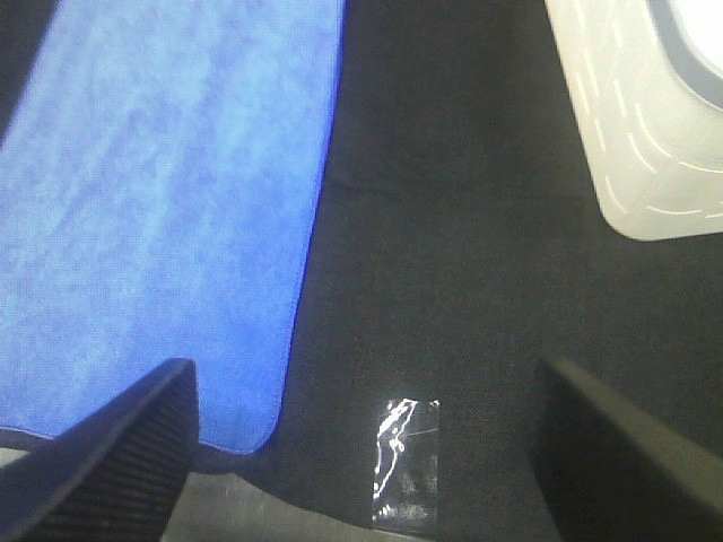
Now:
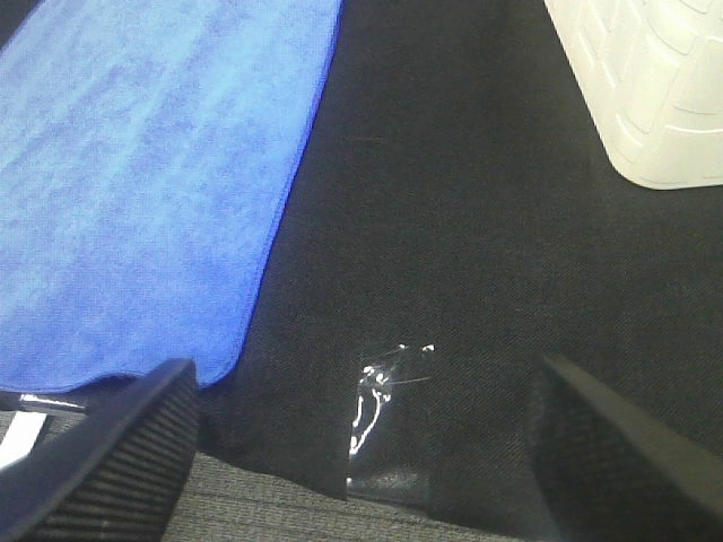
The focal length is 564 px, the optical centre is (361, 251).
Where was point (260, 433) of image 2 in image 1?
[301, 479]
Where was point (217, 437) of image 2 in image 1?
[268, 483]
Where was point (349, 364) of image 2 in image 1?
[369, 419]
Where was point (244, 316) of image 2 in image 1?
[279, 377]
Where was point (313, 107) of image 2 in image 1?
[324, 153]
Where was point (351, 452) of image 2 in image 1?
[375, 495]
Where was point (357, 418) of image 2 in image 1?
[378, 466]
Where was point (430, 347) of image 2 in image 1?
[436, 401]
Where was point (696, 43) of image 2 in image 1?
[674, 166]
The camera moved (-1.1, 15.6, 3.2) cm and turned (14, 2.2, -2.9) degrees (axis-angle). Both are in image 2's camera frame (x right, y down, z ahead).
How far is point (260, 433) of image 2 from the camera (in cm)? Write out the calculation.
Same point in image 1: (301, 479)
Lens distortion: small
With the camera's turn undone = (301, 479) rotated by (-14, -2.2, 2.9) degrees = (251, 658)
Shift in y = 658 - 433 = 225 px
Pixels from centre = 658 - 251 = 407 px
Depth = (focal length · move down - pixels from centre · move ahead) / shift = (564 · 15.6 - 407 · 3.2) / 225 = (8798.4 - 1302.4) / 225 = 7496 / 225 = 33.3 cm
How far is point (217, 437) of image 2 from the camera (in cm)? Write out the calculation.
Same point in image 1: (268, 483)
Lens distortion: small
With the camera's turn undone = (268, 483) rotated by (-14, -2.2, 2.9) degrees = (213, 662)
Shift in y = 662 - 437 = 225 px
Pixels from centre = 662 - 251 = 411 px
Depth = (focal length · move down - pixels from centre · move ahead) / shift = (564 · 15.6 - 411 · 3.2) / 225 = (8798.4 - 1315.2) / 225 = 7483.2 / 225 = 33.3 cm
